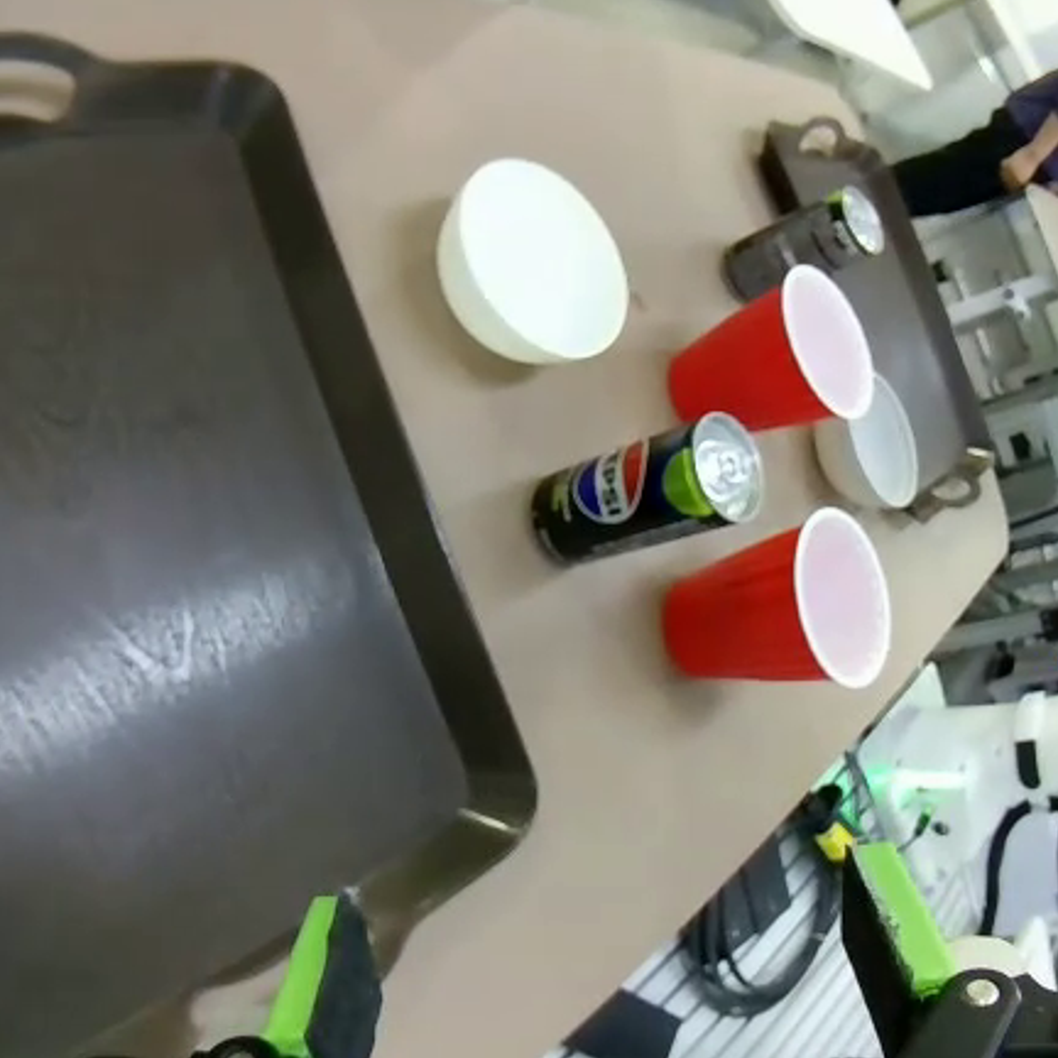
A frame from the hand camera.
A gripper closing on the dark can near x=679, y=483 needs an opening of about 4.9 cm.
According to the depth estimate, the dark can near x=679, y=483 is 39.7 cm from the camera.
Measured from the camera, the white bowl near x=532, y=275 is 46.9 cm away.
